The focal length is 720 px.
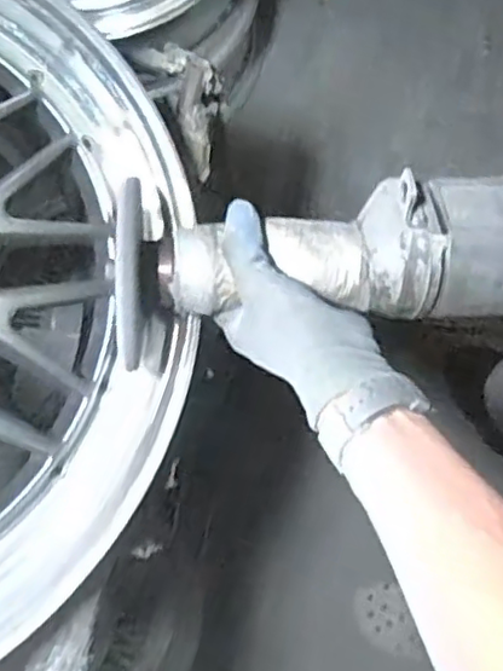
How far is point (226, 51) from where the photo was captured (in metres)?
1.20

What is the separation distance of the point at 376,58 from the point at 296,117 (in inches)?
7.93

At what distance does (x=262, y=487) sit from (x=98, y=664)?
1.163ft

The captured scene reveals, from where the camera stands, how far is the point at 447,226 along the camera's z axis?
1.565 ft

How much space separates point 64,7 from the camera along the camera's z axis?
51.1cm

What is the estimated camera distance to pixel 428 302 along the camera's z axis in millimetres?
493

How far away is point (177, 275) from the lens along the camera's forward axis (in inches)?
19.69

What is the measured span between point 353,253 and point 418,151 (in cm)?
99.0

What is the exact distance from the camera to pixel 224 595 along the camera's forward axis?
1234 mm

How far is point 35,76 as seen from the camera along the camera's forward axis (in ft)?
1.77

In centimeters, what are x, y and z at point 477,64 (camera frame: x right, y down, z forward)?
(45.1, -54.2, 134.0)

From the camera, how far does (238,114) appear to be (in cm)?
134.5

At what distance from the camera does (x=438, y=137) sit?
137.6 centimetres

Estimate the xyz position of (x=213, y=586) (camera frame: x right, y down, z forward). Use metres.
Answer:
(-0.058, 0.364, 1.226)

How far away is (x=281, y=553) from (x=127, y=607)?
27.2 cm

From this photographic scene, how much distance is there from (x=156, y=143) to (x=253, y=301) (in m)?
0.17

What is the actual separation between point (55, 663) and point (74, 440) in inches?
5.77

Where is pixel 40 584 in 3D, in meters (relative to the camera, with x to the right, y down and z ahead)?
(-0.140, 0.155, 0.530)
